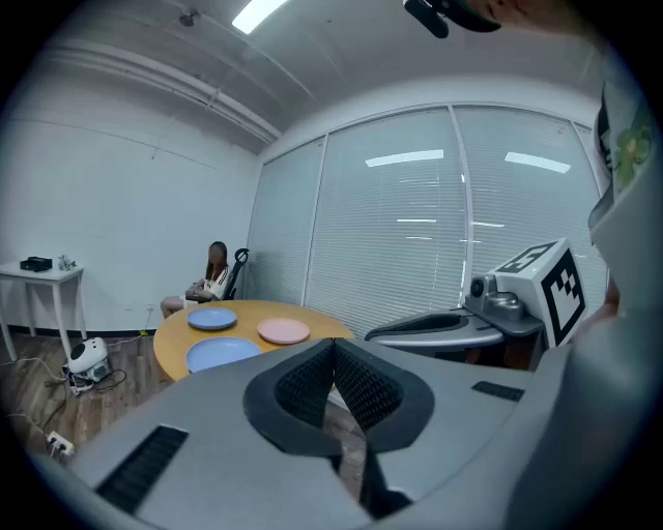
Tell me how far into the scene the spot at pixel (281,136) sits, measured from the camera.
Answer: 72.7 in.
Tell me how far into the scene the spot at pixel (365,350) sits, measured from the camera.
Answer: 3.2 in.
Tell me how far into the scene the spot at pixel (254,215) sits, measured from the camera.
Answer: 77.6 in.
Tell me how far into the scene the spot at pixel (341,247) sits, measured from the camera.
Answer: 47.0 in.
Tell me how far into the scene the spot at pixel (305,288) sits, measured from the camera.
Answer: 52.8 in.
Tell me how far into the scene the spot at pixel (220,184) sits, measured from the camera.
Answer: 68.1 in.
